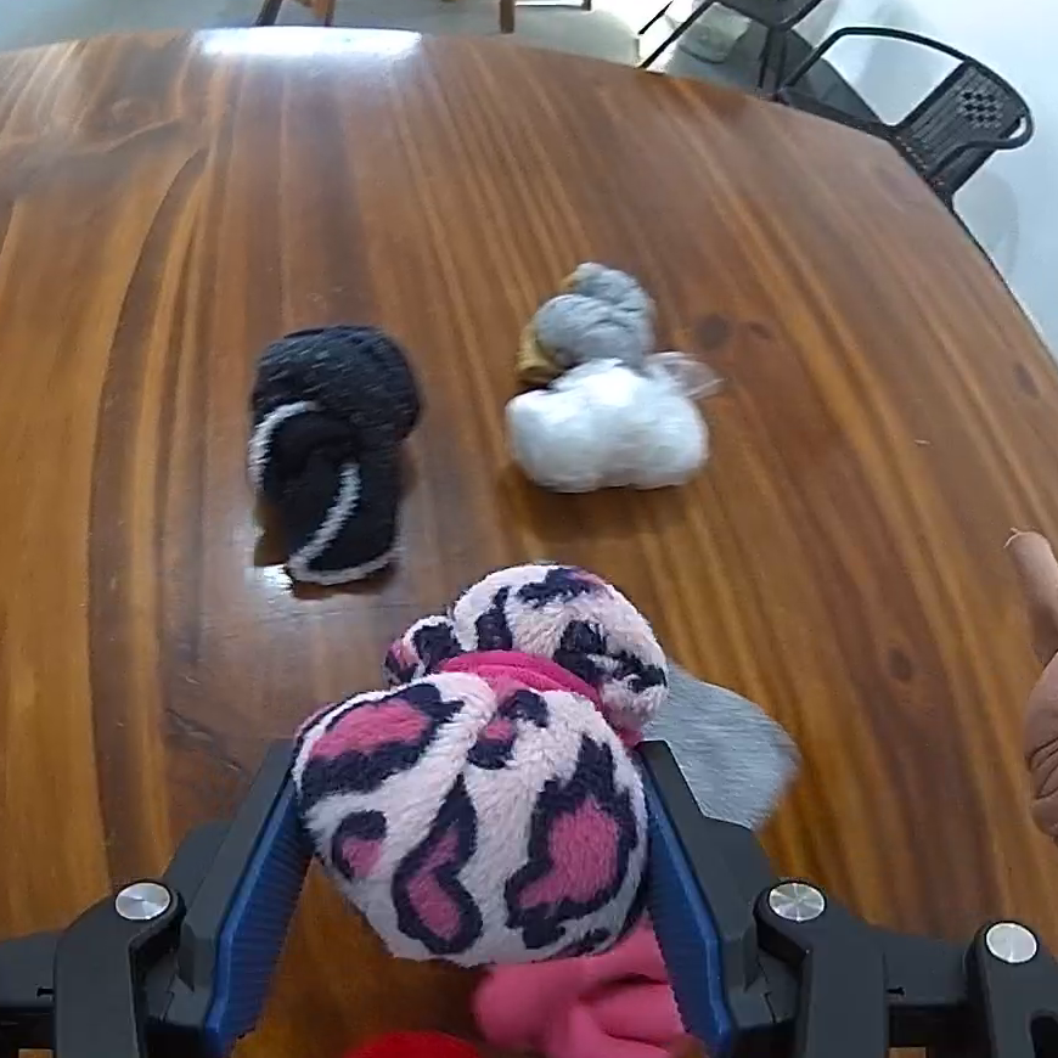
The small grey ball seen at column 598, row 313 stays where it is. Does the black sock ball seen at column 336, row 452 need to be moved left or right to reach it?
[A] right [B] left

A

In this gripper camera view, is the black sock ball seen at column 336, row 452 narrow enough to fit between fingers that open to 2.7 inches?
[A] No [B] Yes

B

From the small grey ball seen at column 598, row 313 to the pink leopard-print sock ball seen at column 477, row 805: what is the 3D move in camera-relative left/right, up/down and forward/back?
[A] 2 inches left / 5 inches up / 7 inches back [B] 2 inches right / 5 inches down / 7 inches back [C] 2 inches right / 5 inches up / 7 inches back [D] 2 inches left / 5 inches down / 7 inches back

D

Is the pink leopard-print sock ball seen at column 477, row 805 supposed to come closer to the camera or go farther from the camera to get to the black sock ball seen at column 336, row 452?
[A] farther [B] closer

A

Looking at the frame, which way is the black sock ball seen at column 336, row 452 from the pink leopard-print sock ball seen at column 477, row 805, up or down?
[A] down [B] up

B

